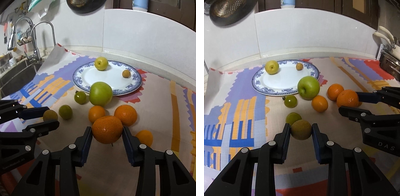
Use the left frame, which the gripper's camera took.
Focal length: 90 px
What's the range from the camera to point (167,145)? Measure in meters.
Point (167,145) sits about 0.125 meters away.
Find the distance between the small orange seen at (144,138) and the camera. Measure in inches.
The depth is 4.7 inches.
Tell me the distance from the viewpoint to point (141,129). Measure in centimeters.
Close to 15.9 centimeters.
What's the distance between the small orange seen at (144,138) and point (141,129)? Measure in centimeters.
Best guess: 4.1 centimeters.
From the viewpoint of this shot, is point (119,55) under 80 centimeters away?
yes
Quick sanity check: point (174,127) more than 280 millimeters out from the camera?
no
